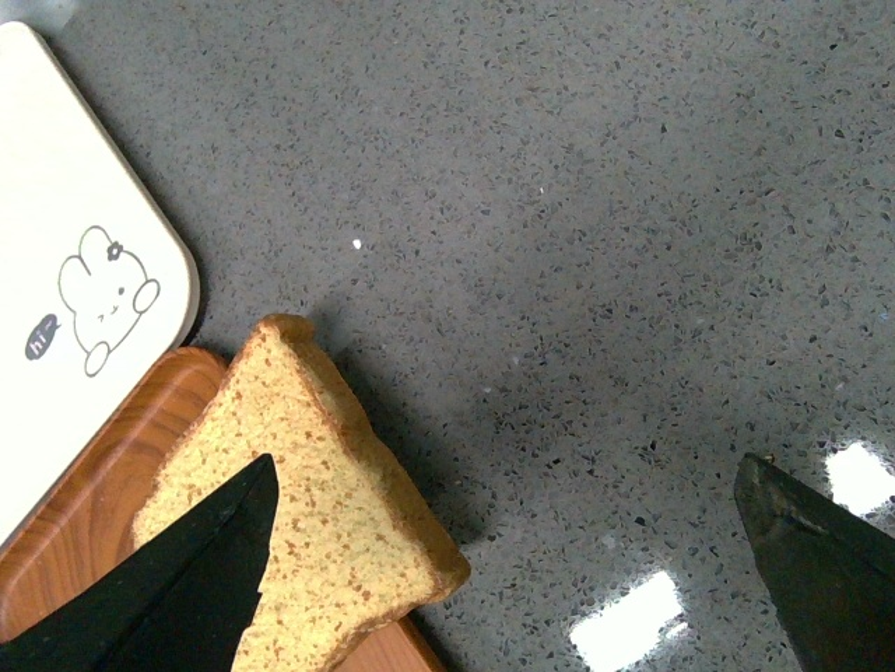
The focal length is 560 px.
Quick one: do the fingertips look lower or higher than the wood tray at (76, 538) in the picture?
In the picture, the fingertips appear higher than the wood tray at (76, 538).
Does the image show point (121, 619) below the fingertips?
Yes.
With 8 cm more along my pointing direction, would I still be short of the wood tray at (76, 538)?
Yes
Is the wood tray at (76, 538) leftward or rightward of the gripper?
Left, no doubt.
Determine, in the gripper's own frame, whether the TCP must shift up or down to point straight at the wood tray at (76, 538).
The gripper should go down.
